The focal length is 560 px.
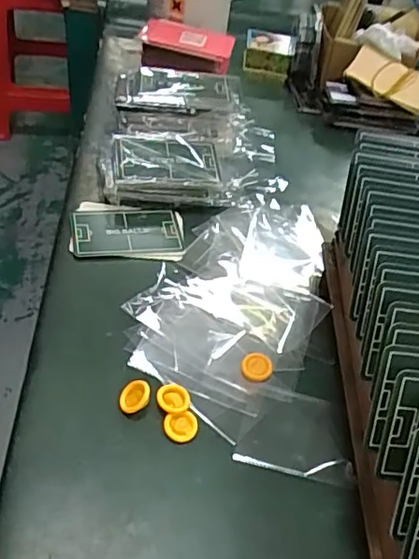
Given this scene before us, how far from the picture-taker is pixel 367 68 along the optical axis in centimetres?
61.6

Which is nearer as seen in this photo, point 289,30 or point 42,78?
point 289,30

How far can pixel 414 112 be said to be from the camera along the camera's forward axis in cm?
60.0

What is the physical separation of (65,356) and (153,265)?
10.2 cm

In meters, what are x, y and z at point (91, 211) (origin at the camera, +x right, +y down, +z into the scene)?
(-0.095, -0.054, 0.462)

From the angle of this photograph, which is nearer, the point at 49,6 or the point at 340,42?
the point at 340,42

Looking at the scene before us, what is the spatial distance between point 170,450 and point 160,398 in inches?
1.31

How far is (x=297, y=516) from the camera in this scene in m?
0.300

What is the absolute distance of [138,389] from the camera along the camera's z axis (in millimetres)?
336

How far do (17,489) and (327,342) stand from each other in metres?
0.216

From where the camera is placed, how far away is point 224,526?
29.1cm

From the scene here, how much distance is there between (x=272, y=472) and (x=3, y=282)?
4.165 feet

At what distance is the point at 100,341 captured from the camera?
0.371m

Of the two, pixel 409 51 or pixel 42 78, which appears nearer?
pixel 409 51

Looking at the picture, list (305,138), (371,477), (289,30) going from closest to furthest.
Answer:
(371,477), (305,138), (289,30)

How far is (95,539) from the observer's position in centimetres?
28.0

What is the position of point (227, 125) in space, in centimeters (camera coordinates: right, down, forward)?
(1.7, -14.2, 53.5)

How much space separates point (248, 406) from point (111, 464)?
9.1 cm

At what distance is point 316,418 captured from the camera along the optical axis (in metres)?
0.348

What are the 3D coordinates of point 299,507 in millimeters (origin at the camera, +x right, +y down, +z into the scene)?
(50, 128, 304)

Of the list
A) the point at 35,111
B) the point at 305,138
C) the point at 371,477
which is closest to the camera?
the point at 371,477

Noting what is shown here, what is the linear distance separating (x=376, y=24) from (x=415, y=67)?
2.70 inches

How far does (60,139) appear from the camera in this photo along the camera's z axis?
6.575 ft
